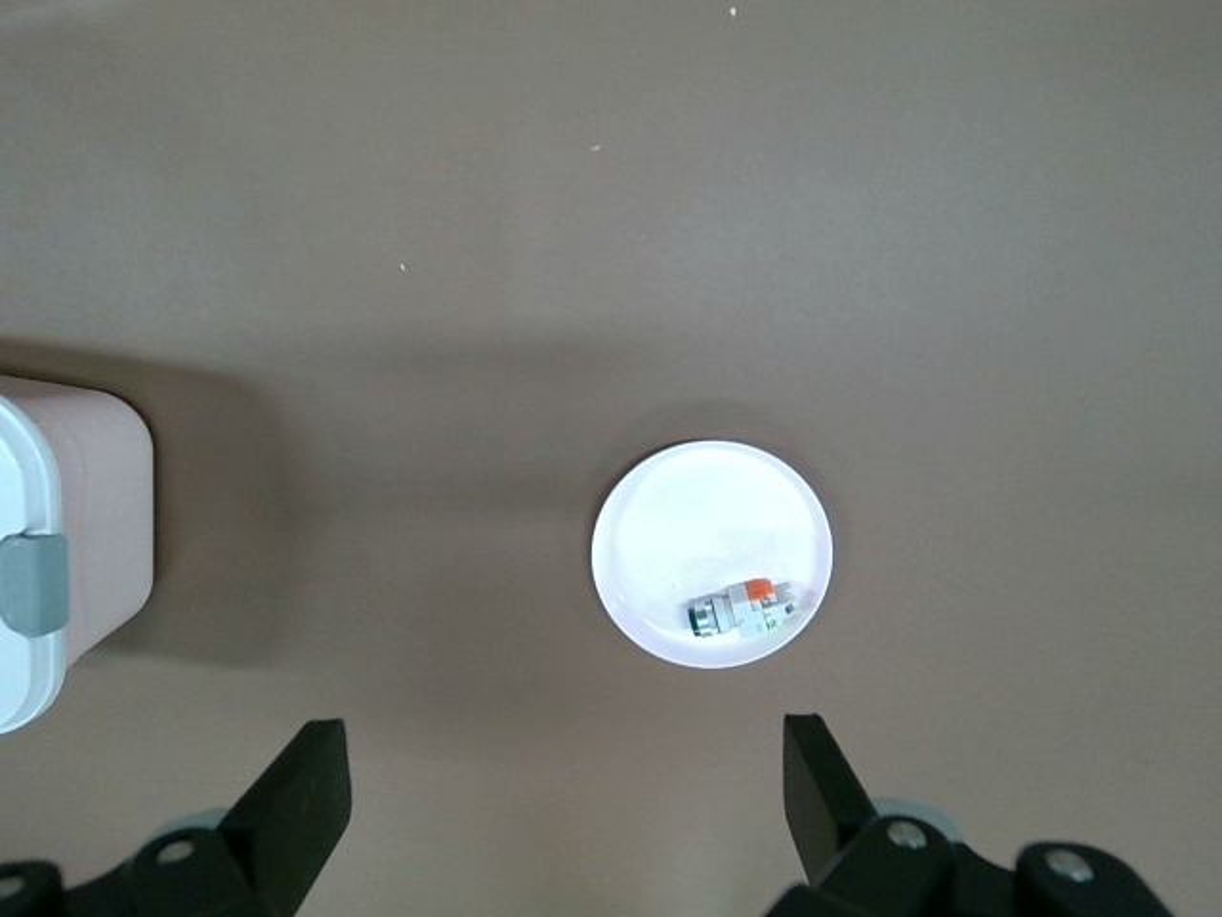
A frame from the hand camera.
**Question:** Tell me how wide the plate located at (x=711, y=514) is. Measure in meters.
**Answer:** It measures about 0.185 m.

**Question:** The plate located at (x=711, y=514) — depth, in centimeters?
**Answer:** 57.7 cm or so.

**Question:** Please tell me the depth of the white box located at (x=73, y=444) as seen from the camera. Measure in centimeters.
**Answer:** 48.9 cm, roughly.

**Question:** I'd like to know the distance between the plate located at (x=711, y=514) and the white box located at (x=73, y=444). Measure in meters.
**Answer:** They're about 0.449 m apart.

